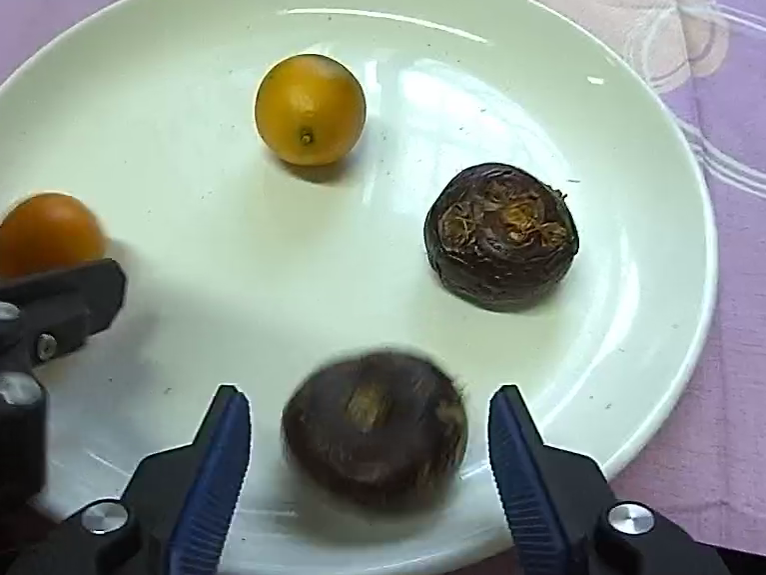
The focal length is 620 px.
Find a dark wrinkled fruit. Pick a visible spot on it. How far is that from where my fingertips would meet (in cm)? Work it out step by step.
Where the fingertips would meet: at (376, 415), depth ≈ 12.9 cm
Dark wrinkled fruit: at (497, 234), depth ≈ 16.7 cm
Forward = object depth − fingertip depth = 16.7 − 12.9 = 3.8 cm
Right of the fingertips ≈ 3.4 cm
Down from the fingertips ≈ -3.9 cm
Total distance = √(forward² + right² + down²) = √(3.8² + 3.4² + (-3.9)²) = 6.4 cm
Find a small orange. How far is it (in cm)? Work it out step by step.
Pixel: (309, 98)
Edges: (310, 54), (310, 166)
Apparent size = 166 − 54 = 112 px
True size ≈ 3.7 cm
Depth = focal length × true size / apparent size = 620 × 3.7 / 112 = 20.5 cm
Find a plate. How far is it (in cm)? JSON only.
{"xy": [265, 270], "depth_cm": 18.9}
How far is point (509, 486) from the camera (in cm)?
9.7
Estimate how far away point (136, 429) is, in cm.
15.2
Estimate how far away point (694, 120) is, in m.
0.230
